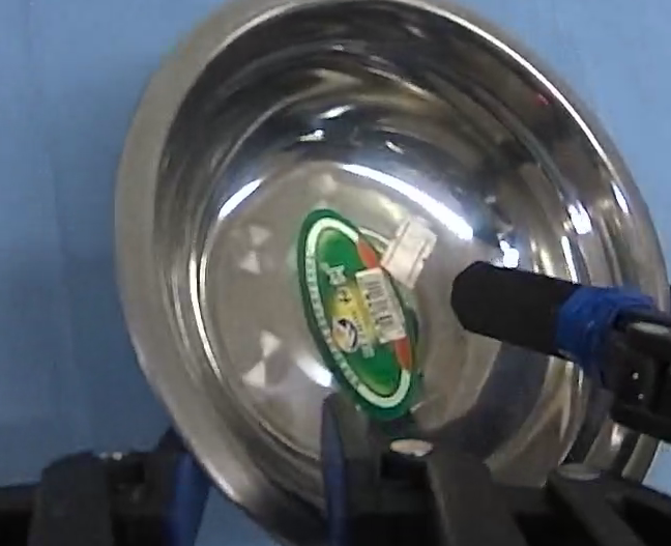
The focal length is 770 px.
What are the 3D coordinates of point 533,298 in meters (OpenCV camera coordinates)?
(0.045, 0.006, 0.173)

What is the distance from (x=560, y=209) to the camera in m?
0.21

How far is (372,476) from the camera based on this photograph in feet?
0.36

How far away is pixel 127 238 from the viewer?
0.13 meters

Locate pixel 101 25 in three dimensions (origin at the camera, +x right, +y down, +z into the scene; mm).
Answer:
(-75, -80, 234)

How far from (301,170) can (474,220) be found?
5.1 centimetres

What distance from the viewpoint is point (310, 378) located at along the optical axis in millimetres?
183

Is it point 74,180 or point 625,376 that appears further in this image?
point 74,180

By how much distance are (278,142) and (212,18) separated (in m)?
0.05

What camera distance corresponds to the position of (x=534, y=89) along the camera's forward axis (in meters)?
0.20

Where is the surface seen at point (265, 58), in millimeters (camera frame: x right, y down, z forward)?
(-15, -48, 168)

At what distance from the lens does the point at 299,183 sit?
0.657 feet

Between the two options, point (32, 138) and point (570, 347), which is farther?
point (32, 138)

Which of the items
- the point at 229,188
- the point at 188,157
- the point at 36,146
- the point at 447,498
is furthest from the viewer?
the point at 36,146

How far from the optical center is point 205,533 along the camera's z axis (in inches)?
7.74

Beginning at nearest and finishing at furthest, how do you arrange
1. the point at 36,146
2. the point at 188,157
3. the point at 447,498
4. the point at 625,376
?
the point at 447,498 < the point at 625,376 < the point at 188,157 < the point at 36,146

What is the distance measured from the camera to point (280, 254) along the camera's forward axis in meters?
0.19

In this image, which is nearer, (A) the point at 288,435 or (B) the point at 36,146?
(A) the point at 288,435

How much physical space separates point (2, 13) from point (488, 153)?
0.15 metres

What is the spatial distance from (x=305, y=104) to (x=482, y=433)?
0.09m

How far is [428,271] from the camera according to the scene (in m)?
0.21

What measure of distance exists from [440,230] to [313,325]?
49 mm

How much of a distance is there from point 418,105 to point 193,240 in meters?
0.07
